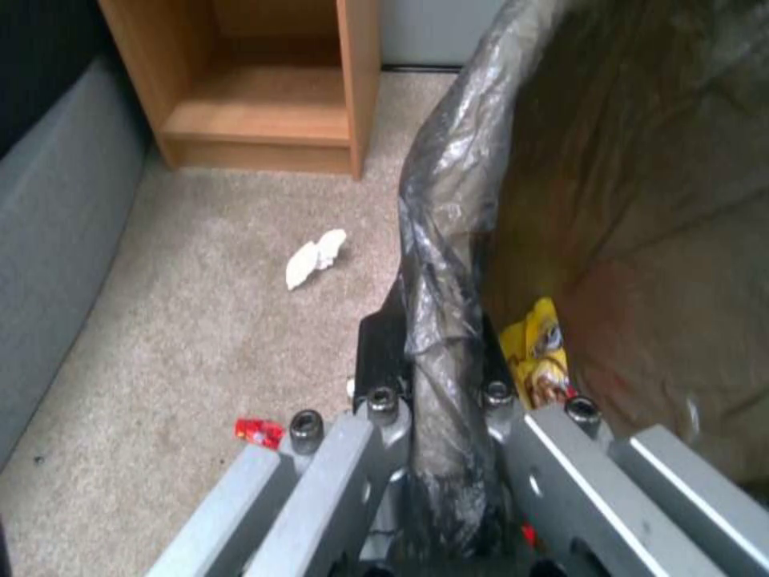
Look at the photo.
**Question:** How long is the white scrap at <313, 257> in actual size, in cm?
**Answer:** 11.0 centimeters

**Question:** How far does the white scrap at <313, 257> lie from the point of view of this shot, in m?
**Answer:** 0.659 meters

